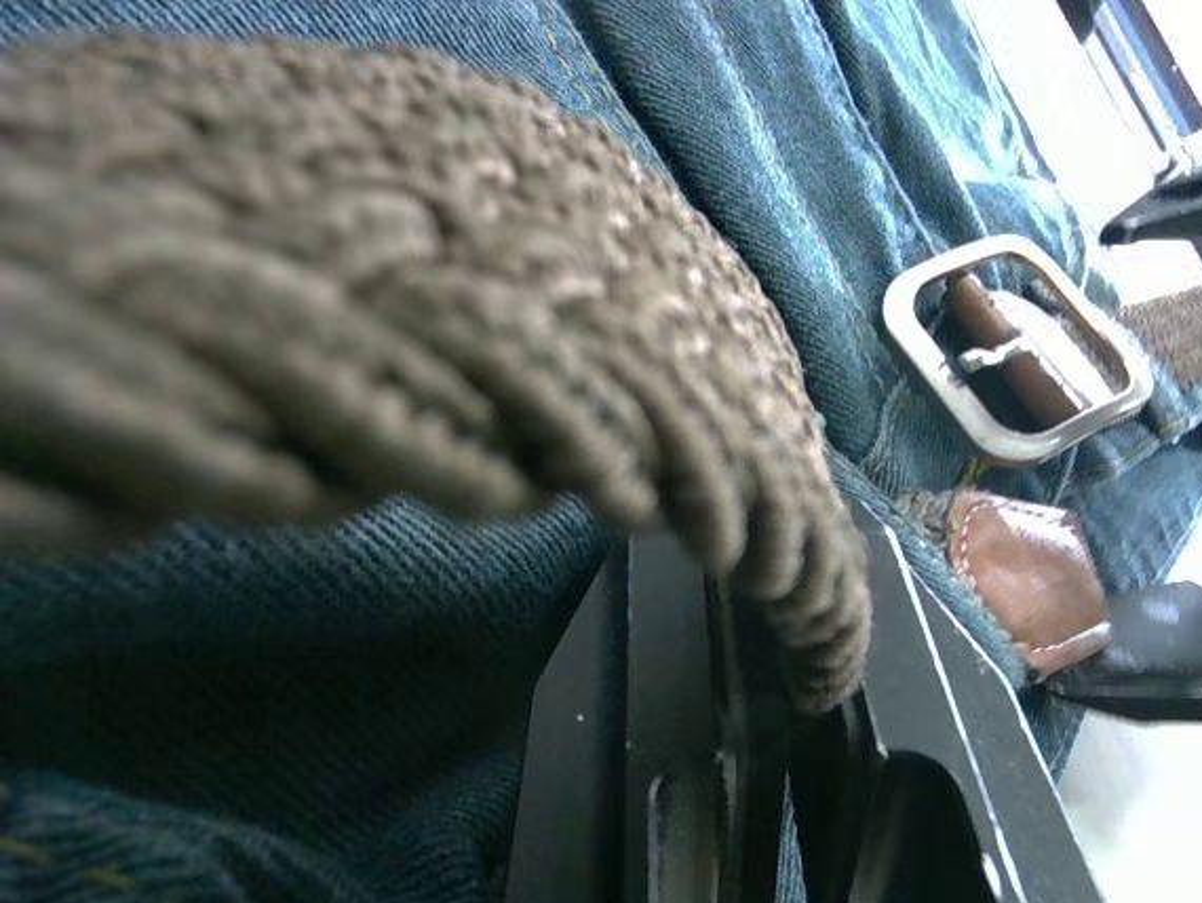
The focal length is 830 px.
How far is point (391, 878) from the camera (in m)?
0.070
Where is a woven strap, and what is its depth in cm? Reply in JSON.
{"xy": [317, 279], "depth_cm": 4.3}
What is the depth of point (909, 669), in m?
0.064
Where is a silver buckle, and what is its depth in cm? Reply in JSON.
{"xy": [1009, 448], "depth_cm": 14.1}
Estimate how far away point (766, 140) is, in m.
0.144
